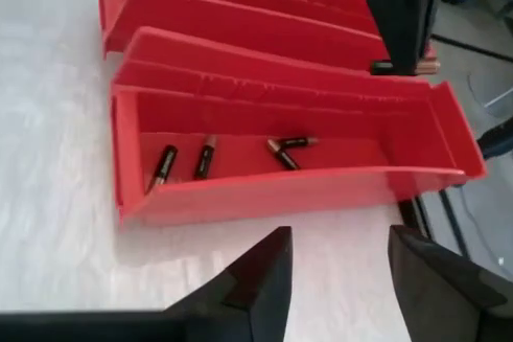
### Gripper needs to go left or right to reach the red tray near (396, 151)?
right

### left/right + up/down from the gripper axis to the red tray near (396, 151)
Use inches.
right 3.6 / down 1.6

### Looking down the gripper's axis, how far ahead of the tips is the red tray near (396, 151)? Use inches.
10.7

